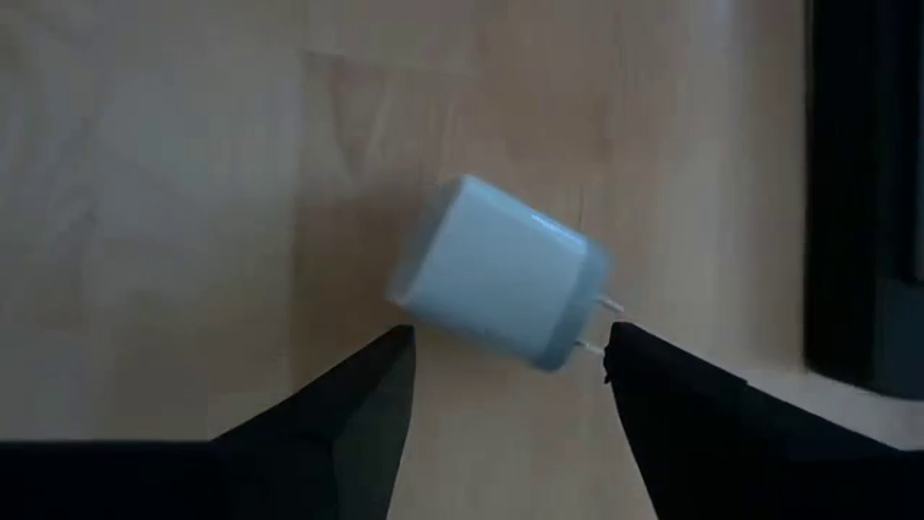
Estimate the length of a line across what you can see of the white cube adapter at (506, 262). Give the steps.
True span ≈ 2.9 cm
Edge pixels: (468, 337), (533, 210)
Span in pixels = √((533 − 468)² + (337 − 210)²) = 143 px
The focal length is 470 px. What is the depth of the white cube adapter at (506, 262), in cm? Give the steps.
Distance from the camera = focal length × true span ÷ span in pixels = 470 × 2.9 ÷ 143 = 9.5 cm
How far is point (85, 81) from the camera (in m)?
0.10
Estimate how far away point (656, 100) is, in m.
0.15
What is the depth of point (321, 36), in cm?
11.7
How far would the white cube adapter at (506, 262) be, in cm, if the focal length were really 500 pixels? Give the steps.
Distance from the camera = focal length × true span ÷ span in pixels = 500 × 2.9 ÷ 143 = 10.1 cm
